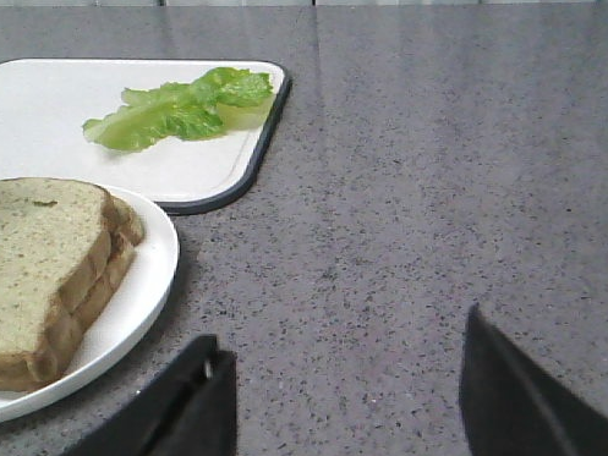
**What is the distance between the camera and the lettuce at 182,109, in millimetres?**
490 mm.

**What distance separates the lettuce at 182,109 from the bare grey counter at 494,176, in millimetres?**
250 mm.

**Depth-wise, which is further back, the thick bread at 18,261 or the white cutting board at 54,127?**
The white cutting board.

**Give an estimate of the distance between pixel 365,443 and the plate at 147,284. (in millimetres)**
154 mm.

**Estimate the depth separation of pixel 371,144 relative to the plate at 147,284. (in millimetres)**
122 mm.

